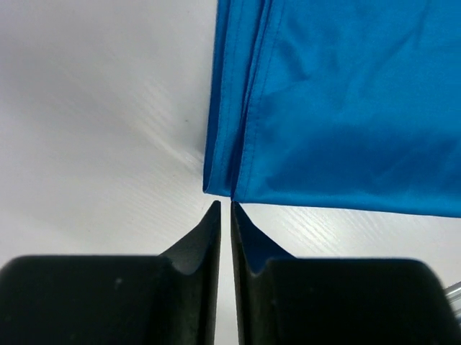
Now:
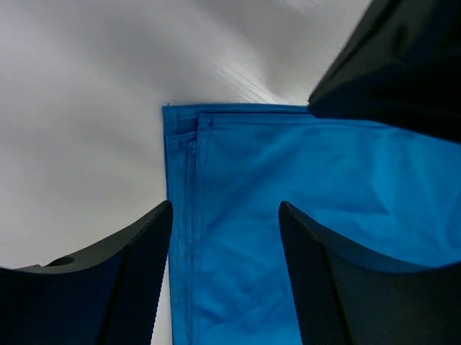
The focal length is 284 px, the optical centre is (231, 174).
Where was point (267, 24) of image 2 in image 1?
out of view
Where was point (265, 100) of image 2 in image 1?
out of view
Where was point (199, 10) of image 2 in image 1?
out of view
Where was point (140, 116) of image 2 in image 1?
out of view
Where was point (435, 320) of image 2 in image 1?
on the gripper
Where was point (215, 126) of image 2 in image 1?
out of view
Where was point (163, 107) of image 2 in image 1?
out of view
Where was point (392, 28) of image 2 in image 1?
moved
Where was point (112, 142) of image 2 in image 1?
out of view
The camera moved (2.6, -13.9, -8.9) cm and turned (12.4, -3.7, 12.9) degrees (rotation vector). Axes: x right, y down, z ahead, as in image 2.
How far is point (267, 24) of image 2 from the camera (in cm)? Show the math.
Match in image 1: out of view, so can't triangulate
Depth by eye ≈ 17.1 cm
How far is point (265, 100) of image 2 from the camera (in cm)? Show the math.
Match in image 1: out of view, so can't triangulate
Depth by eye ≈ 18.7 cm
